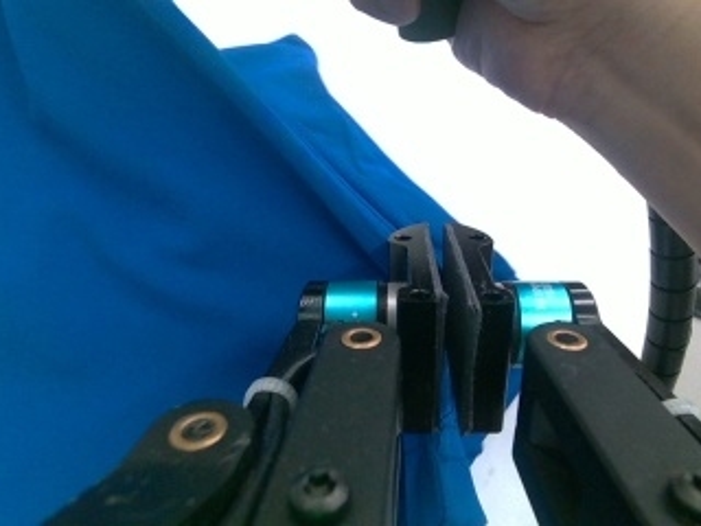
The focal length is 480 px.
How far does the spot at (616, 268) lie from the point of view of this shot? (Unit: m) 0.269 metres
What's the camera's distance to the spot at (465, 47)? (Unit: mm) 158 millimetres
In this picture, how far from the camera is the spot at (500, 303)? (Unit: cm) 8.3 centimetres
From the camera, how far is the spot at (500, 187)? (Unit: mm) 277 millimetres
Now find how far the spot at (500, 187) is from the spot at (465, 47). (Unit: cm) 13.3 centimetres
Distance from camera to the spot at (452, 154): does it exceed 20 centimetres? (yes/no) yes
